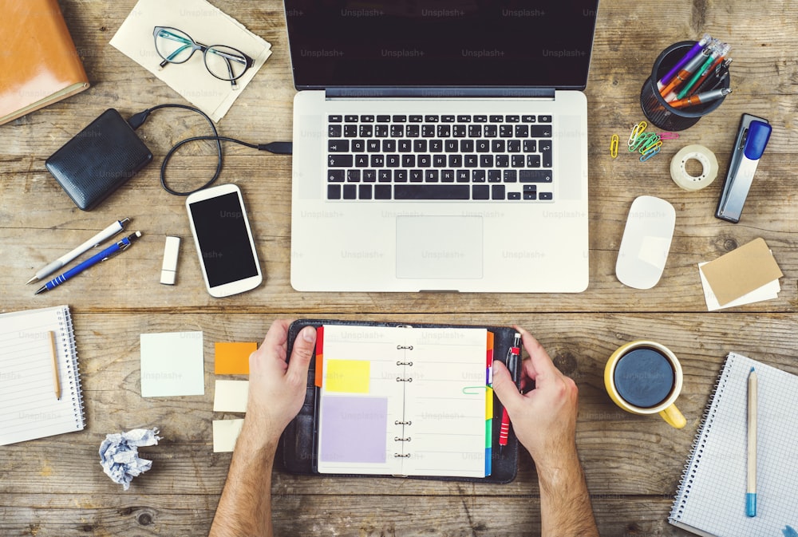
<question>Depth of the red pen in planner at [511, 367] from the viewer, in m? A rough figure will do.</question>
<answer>0.92 m or so.</answer>
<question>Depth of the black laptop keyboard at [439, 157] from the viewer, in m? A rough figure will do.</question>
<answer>0.92 m or so.</answer>
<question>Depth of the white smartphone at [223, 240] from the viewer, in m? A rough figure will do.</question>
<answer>0.94 m or so.</answer>
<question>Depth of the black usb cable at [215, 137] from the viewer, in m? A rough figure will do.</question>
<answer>0.96 m or so.</answer>
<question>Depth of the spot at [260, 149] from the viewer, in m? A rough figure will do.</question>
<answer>0.96 m or so.</answer>
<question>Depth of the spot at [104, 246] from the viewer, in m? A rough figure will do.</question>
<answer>0.96 m or so.</answer>
